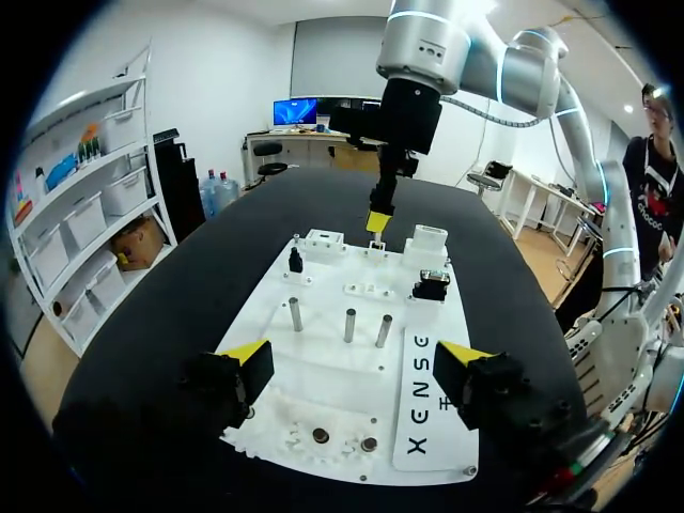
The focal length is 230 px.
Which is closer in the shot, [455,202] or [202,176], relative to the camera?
[455,202]

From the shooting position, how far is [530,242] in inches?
83.98

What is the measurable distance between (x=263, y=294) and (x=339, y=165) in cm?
161.9

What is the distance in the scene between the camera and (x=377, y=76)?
2.248 m

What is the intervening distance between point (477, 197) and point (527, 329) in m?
0.604

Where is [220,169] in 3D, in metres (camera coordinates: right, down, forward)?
(-1.451, -1.012, 2.027)

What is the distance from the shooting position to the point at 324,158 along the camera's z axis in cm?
270.5

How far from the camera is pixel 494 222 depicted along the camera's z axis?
1.661ft

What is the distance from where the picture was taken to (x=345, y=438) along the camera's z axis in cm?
12.8

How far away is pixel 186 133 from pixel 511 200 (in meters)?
3.719

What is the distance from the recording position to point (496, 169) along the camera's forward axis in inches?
65.65

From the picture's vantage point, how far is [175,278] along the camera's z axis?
26.1cm

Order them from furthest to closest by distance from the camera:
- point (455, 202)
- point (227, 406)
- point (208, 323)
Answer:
point (455, 202), point (208, 323), point (227, 406)

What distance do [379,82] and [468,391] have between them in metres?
3.313

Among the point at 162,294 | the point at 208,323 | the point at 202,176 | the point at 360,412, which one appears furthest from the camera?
the point at 202,176

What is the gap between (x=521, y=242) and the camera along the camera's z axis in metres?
2.105

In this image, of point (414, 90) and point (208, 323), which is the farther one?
point (208, 323)

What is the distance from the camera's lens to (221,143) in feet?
6.244

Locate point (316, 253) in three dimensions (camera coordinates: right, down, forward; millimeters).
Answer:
(-51, -11, 320)

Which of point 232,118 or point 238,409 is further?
point 232,118

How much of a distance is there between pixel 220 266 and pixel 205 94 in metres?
2.347

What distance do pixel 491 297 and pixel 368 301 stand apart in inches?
7.03

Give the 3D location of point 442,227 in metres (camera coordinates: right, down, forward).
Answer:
(0.188, -0.071, 0.439)
